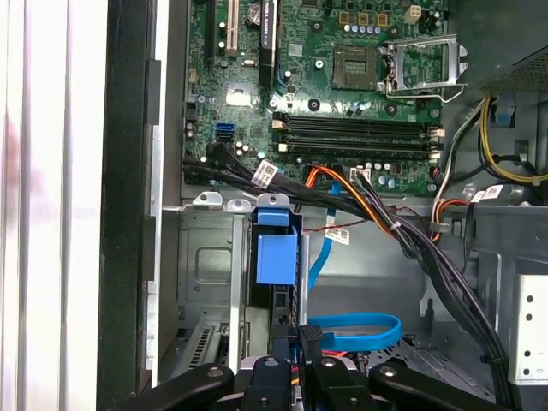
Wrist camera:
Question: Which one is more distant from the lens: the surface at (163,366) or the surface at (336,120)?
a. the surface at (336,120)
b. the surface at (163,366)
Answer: a

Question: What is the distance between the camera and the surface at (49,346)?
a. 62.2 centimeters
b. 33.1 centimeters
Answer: b

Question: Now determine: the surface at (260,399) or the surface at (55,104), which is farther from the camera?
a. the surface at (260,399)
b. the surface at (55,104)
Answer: b

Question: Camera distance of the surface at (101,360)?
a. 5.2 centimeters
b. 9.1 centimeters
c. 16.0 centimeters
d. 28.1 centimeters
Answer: c

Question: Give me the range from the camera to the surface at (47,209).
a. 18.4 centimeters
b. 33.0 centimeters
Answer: b

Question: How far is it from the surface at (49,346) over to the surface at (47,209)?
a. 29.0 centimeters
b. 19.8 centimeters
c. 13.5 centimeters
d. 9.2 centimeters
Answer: c

